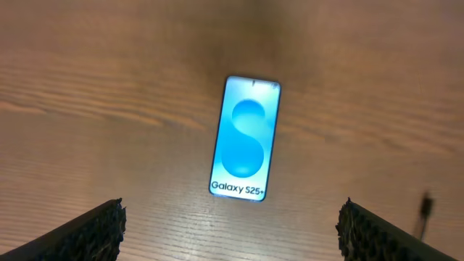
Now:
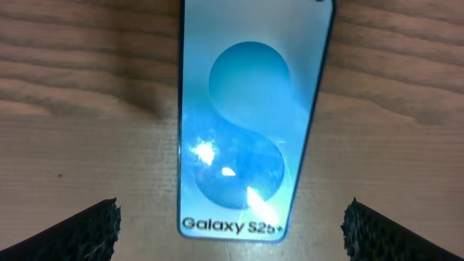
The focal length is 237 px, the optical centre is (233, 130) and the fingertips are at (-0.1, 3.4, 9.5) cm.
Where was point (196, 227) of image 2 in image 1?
[218, 187]
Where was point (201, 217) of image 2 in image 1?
[221, 182]
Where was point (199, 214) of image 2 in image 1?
[220, 180]
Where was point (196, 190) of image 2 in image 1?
[221, 165]
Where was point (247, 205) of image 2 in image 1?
[245, 175]
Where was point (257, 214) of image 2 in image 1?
[250, 182]
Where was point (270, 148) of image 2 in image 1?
[257, 144]
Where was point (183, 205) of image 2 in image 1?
[213, 174]
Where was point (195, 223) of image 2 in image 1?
[218, 185]
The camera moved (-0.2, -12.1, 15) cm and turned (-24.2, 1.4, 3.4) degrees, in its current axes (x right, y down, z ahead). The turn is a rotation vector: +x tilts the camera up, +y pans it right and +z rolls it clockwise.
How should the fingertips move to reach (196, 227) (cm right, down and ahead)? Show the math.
Match in image 1: (218, 187)
Lens distortion: small
Corrected for the turn = (218, 187) rotated by (24.2, -1.4, -3.4) degrees = (213, 86)
Disparity in y = 86 - 227 = -141 px
Pixels from centre = 86 - 130 = -44 px
Depth = (focal length · move down - pixels from centre · move ahead) / disparity = (237 · (-12.1) - (-44) · 15) / (-141) = (-2867.7 - (-660)) / (-141) = -2207.7 / (-141) = 15.7 cm
Right of the camera = (x - centre x) · depth / focal length = (196 - 233) · 15.7 / 237 = -2.5 cm
Down from the camera = (y - centre y) · depth / focal length = (227 - 130) · 15.7 / 237 = 6.4 cm
Offset = (right, down, depth) - fingertips = (-2.5, 6.4, 15.7) - (-0.1, 3.4, 9.5) = (-2.4, 3.0, 6.2) cm
Between the fingers? no
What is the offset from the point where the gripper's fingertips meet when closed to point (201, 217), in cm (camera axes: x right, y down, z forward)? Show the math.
Match in image 1: (221, 182)
Lens distortion: small
Corrected for the turn = (221, 182) rotated by (24.2, -1.4, -3.4) degrees = (215, 81)
Disparity in y = 81 - 217 = -136 px
Pixels from centre = 81 - 130 = -49 px
Depth = (focal length · move down - pixels from centre · move ahead) / disparity = (237 · (-12.1) - (-49) · 15) / (-136) = (-2867.7 - (-735)) / (-136) = -2132.7 / (-136) = 15.7 cm
Right of the camera = (x - centre x) · depth / focal length = (201 - 233) · 15.7 / 237 = -2.1 cm
Down from the camera = (y - centre y) · depth / focal length = (217 - 130) · 15.7 / 237 = 5.8 cm
Offset = (right, down, depth) - fingertips = (-2.1, 5.8, 15.7) - (-0.1, 3.4, 9.5) = (-2.0, 2.4, 6.2) cm
Between the fingers? no
